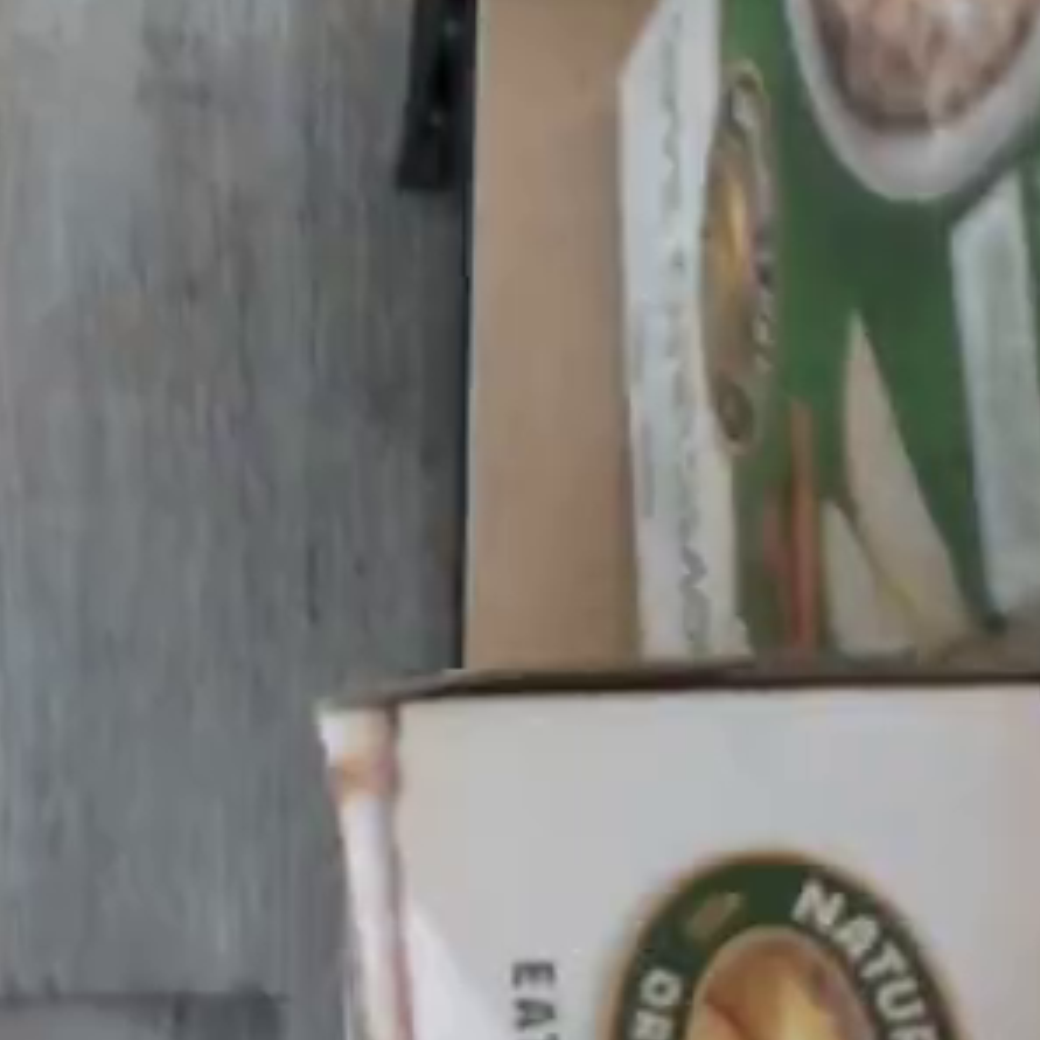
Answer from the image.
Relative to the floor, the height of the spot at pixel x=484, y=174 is 78mm.
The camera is 420mm above the floor.
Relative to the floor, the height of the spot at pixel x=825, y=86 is 203mm.
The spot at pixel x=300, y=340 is 0mm above the floor.
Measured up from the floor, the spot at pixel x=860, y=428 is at 205mm.
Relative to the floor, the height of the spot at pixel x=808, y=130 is 195mm.
